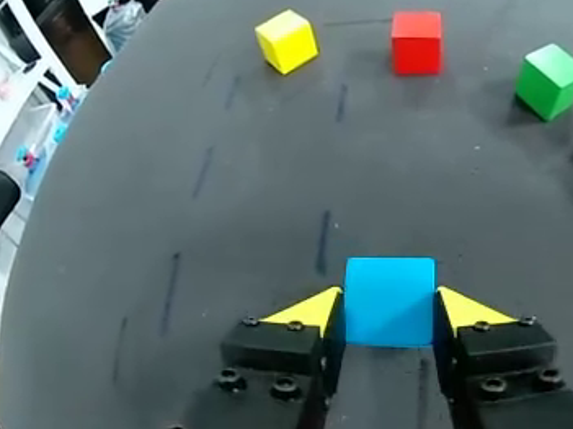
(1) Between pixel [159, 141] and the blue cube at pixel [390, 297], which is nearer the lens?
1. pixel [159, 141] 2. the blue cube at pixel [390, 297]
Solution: 2.
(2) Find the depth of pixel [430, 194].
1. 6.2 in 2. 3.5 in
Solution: 1.
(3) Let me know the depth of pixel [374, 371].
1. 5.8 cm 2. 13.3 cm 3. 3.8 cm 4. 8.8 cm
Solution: 2.
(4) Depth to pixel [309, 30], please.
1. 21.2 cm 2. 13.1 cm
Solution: 1.
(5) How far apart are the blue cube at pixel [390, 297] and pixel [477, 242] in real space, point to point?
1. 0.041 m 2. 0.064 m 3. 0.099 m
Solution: 2.
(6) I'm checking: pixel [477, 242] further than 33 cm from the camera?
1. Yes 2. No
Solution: 2.
